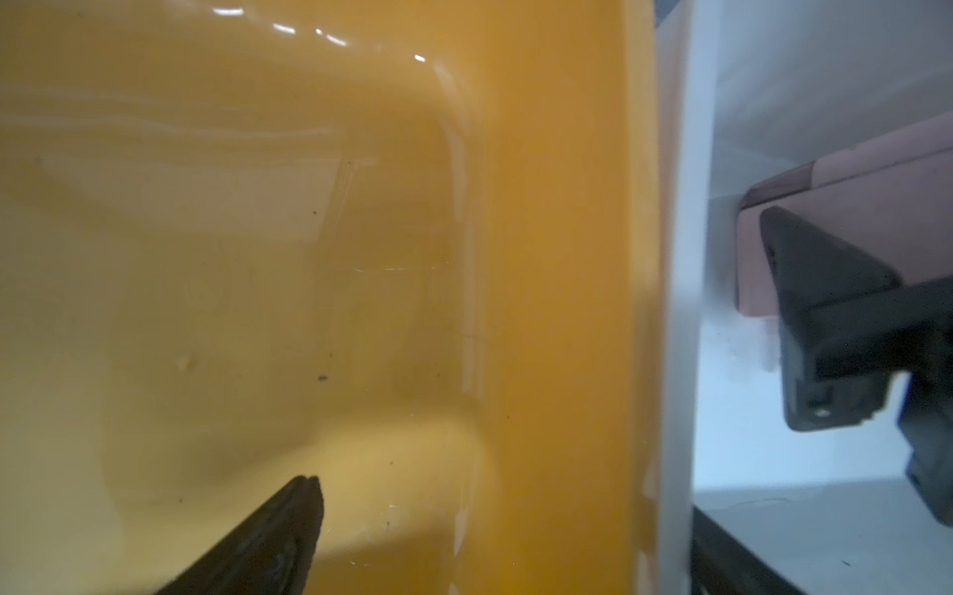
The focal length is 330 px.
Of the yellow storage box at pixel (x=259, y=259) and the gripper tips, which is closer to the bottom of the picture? the gripper tips
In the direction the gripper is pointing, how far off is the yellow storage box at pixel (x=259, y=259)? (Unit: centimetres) 4.0
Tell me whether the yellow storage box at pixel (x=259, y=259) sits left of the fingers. yes
